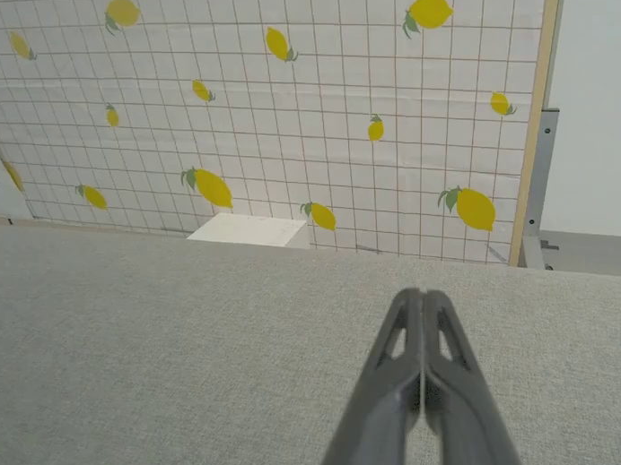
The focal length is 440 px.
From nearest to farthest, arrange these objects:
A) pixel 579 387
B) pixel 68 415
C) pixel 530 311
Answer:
1. pixel 579 387
2. pixel 68 415
3. pixel 530 311

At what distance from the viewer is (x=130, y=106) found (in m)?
1.069

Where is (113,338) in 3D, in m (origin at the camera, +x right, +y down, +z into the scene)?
(-0.144, 0.080, 0.361)

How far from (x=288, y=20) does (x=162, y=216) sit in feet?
1.924

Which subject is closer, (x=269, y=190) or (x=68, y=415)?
(x=68, y=415)

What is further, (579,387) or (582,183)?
(582,183)

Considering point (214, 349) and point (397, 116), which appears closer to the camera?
point (214, 349)

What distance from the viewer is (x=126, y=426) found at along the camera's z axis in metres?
0.281

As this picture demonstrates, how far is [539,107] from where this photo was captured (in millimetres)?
742

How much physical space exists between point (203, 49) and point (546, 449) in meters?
0.924

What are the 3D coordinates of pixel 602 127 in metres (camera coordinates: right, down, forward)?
(0.618, -0.229, 0.854)

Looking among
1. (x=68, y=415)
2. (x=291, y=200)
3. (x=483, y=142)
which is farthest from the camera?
(x=291, y=200)

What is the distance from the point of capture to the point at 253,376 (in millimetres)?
303

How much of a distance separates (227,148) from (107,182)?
1.191 feet

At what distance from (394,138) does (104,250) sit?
0.559m

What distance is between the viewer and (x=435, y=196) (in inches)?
35.18

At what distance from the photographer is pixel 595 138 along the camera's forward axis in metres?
0.867

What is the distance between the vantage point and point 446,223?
2.987 feet

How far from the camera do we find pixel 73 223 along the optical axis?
1.316 m

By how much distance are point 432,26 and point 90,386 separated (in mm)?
726

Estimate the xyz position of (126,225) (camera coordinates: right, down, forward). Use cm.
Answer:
(-45.9, -1.5, 126.1)

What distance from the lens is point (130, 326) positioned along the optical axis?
372mm

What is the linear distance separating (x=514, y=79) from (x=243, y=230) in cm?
63.0
